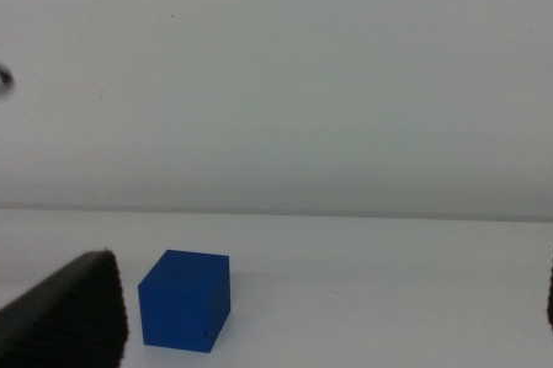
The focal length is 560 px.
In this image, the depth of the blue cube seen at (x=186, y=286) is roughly 15.9 inches.
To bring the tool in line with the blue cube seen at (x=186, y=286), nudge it left.
